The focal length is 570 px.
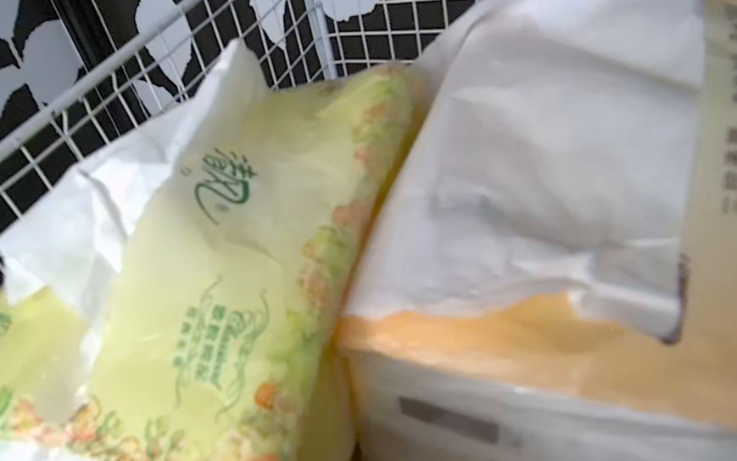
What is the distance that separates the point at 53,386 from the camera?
9.8cm

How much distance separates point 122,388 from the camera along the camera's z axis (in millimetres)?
94

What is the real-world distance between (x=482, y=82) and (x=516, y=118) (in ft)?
0.044

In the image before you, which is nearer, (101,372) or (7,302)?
(101,372)

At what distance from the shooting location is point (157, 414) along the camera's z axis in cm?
9.0

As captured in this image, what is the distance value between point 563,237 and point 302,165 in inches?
2.10

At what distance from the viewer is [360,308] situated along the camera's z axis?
0.350 ft

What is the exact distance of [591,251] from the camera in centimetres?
10.0

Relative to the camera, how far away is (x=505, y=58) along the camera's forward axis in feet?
0.452

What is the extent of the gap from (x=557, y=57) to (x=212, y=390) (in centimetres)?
9.8

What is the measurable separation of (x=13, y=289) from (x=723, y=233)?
0.136 m

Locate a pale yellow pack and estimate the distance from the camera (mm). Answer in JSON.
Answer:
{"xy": [206, 338], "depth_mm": 97}

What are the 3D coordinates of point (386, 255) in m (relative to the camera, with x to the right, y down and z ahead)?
(0.002, 0.005, 0.112)

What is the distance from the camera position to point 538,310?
0.098 metres

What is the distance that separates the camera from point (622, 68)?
0.130 m

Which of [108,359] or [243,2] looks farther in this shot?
[243,2]

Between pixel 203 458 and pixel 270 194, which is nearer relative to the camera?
pixel 203 458

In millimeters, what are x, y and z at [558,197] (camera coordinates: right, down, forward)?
(33, -5, 112)
